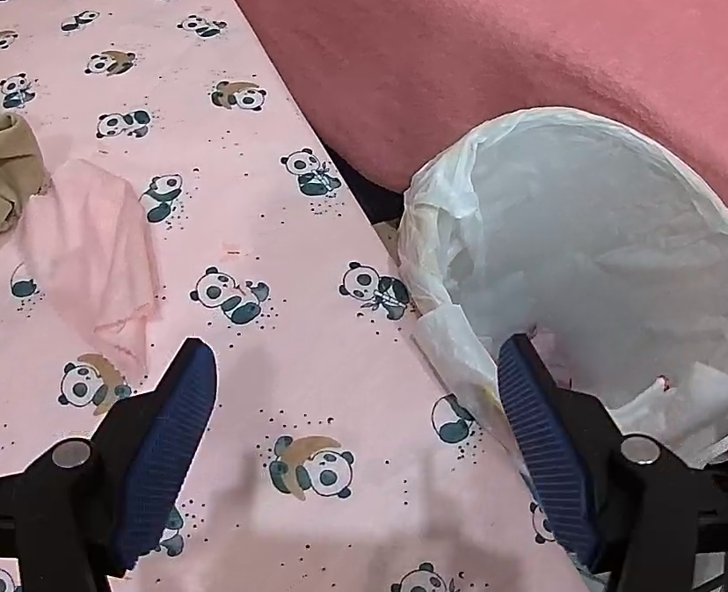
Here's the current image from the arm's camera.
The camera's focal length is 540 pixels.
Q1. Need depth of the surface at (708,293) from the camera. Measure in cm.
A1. Roughly 33.5cm from the viewpoint.

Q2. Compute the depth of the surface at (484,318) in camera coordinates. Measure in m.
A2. The camera is 0.469m from the surface at (484,318).

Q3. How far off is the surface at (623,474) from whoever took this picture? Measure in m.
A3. 0.077m.

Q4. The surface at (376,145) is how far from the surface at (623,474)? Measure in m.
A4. 0.459m

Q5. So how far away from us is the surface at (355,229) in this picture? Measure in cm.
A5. That's 28.0cm.

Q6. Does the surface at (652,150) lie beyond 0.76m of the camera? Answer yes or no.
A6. No.

